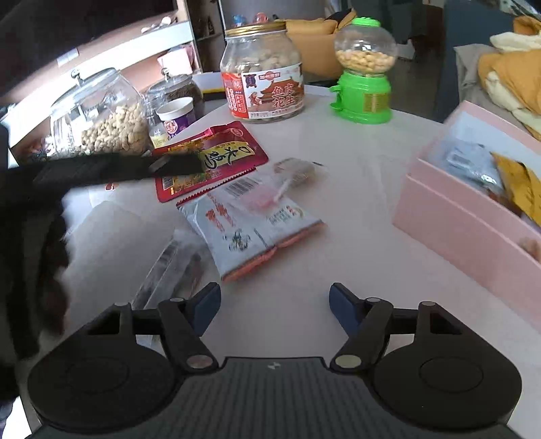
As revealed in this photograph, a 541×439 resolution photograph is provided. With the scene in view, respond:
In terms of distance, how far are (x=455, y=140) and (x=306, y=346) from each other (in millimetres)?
283

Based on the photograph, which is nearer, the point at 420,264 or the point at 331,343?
the point at 331,343

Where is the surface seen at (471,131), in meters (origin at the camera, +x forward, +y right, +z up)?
(0.226, 0.248, 0.121)

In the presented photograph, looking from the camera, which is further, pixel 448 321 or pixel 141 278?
pixel 141 278

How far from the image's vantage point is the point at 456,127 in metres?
0.219

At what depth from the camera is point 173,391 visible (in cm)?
4.4

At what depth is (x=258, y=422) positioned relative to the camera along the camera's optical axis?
0.038 metres

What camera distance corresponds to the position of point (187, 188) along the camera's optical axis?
25.0 cm

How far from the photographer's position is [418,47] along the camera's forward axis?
1.791m

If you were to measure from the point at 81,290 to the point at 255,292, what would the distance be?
0.556ft

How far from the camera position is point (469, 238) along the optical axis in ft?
0.444

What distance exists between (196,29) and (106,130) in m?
1.931

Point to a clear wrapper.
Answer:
[169,267]

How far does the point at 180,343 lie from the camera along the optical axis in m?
0.061

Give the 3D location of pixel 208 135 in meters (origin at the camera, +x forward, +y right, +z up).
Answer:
(0.293, -0.082, 0.115)

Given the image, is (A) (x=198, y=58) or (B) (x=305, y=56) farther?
(A) (x=198, y=58)

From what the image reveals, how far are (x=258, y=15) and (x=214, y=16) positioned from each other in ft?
3.201

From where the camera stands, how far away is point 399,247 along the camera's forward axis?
0.580 ft
